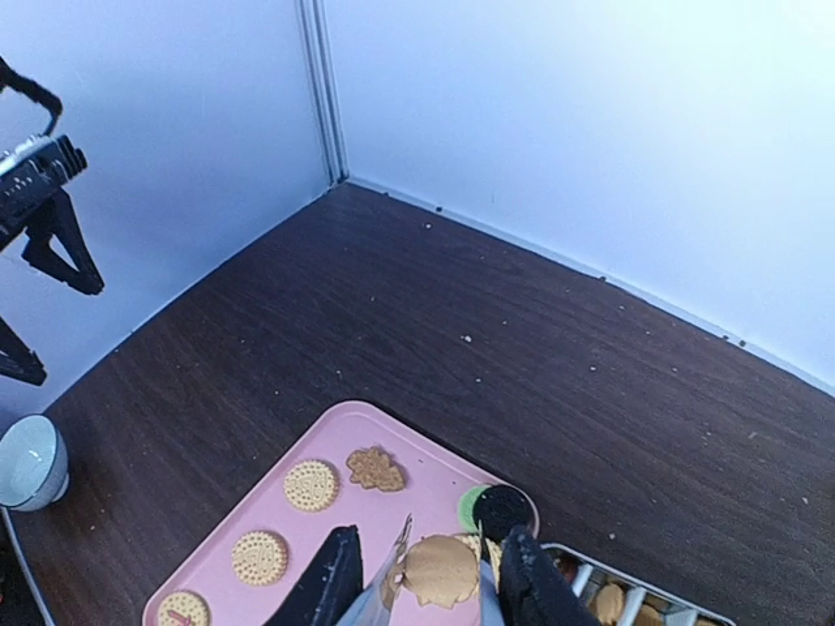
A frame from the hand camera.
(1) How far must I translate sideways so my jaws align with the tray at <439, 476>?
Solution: 0.4 in right
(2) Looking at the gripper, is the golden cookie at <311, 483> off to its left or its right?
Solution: left
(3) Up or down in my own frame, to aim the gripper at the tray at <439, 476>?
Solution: down
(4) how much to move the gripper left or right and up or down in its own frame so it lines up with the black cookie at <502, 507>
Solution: 2.4 in right; 7.3 in down
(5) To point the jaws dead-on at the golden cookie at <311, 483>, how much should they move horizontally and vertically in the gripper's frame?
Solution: 3.9 in left; 7.6 in down
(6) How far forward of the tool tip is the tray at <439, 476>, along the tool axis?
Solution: 8.4 in
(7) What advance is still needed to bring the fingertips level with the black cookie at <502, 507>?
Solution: 6.7 in
